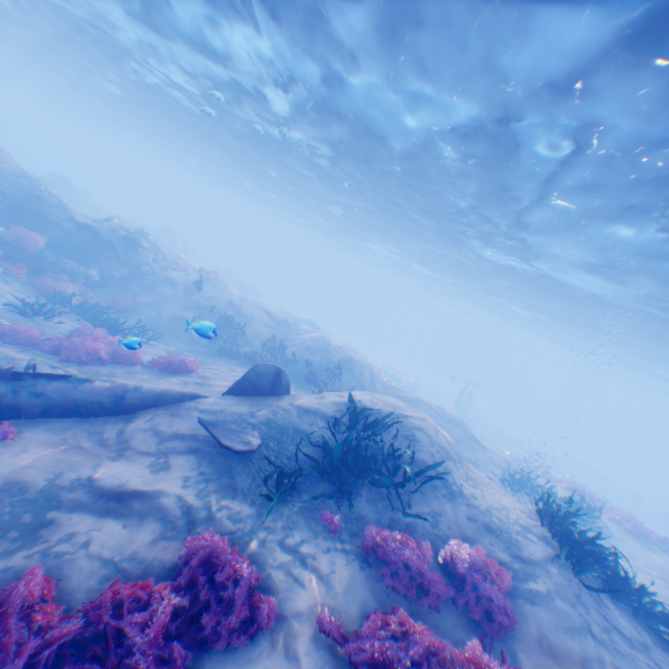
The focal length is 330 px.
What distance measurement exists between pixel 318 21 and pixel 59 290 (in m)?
14.4

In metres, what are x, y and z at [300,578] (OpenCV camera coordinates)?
(-0.49, 3.49, 4.78)

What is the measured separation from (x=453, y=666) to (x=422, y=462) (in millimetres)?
3911

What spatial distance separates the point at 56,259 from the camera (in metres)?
15.3

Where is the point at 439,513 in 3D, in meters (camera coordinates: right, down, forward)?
(2.18, 3.72, 6.94)

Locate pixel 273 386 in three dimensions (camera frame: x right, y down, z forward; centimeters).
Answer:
(-174, 147, 953)

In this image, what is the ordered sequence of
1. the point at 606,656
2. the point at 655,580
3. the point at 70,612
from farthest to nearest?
the point at 655,580 > the point at 606,656 > the point at 70,612

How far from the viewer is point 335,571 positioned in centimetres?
511

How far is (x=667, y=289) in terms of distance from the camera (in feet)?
53.8

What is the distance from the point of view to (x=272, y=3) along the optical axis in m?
10.5

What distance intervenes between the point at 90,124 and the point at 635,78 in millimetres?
63181

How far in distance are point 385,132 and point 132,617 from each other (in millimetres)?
16720

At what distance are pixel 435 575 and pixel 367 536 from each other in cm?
121

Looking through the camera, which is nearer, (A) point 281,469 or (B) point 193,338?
(A) point 281,469

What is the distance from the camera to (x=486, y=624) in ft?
17.0

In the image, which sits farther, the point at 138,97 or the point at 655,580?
the point at 138,97

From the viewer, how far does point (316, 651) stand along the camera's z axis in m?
4.05

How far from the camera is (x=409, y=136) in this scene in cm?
1402

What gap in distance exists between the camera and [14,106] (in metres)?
69.3

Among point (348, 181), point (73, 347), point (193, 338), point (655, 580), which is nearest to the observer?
point (73, 347)

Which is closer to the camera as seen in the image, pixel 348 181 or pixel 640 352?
pixel 348 181

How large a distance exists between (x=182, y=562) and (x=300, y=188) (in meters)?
29.7

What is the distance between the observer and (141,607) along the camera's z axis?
157 inches
